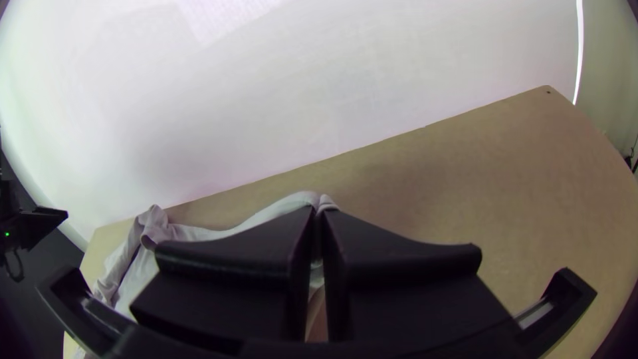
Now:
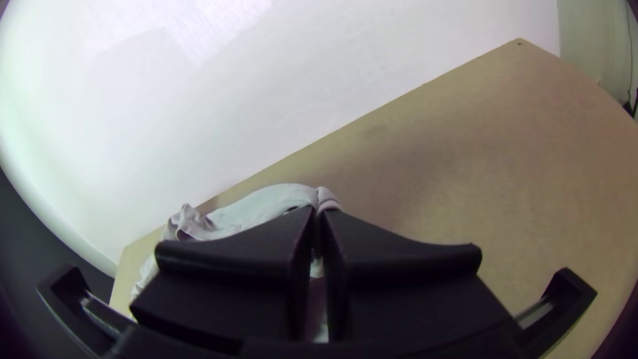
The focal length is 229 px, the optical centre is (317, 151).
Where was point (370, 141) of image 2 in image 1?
[369, 180]
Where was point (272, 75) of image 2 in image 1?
[268, 82]
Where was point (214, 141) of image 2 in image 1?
[194, 144]
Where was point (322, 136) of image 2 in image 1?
[315, 159]
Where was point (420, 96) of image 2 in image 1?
[433, 134]
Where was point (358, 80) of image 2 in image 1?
[367, 103]
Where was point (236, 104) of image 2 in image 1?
[223, 108]
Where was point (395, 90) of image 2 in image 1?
[405, 120]
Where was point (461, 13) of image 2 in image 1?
[493, 47]
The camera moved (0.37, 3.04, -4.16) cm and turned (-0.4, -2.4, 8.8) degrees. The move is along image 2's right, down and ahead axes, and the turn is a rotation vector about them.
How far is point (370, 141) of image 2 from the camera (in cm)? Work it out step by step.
Same point in image 1: (369, 180)
Lens distortion: small
Corrected for the turn = (369, 180) rotated by (0.4, 2.4, -8.8) degrees = (383, 170)
Disparity in y = 170 − 141 = 29 px
Pixels from centre = 170 − 151 = 19 px
Depth = (focal length × move down − pixels from centre × move ahead) ÷ disparity = (229 × 3.04 − 19 × (-4.16)) ÷ 29 = (696.16 − (-79.04)) ÷ 29 = 775.2 ÷ 29 = 26.7 cm
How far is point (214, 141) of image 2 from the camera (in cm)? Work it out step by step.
Same point in image 1: (194, 144)
Lens distortion: too large to triangulate
Depth by eye ≈ 34.7 cm
